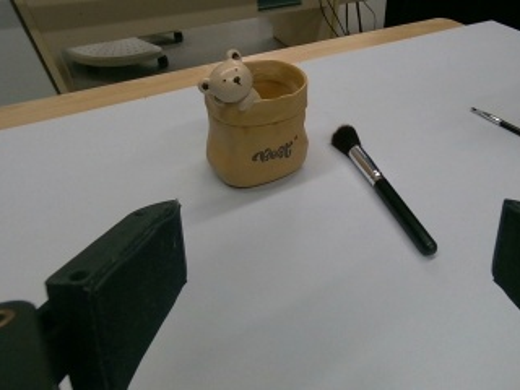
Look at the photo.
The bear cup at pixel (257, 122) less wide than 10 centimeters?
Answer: yes
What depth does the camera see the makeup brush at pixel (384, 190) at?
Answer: 27.9 centimeters
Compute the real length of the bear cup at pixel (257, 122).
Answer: 10.2 centimeters
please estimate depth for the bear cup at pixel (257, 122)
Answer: 25.0 centimeters
